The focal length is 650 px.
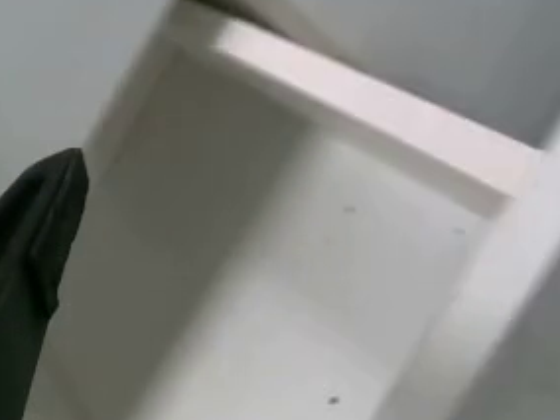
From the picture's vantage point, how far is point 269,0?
30.7 centimetres

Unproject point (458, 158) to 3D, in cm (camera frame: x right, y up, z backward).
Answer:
(6.6, 1.9, -23.8)

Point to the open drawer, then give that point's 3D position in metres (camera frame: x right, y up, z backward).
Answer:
(351, 95), at (0.031, 0.048, -0.274)

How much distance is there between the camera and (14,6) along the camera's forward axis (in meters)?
0.246

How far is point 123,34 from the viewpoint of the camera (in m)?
0.274

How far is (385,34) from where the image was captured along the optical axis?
35.8 cm

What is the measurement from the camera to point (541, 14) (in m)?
0.431

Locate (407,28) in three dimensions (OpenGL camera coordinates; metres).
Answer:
(0.073, 0.103, -0.367)

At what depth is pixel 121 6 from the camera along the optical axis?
269 mm

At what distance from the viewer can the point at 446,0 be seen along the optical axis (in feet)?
1.232

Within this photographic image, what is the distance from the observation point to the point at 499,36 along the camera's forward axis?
0.417 m
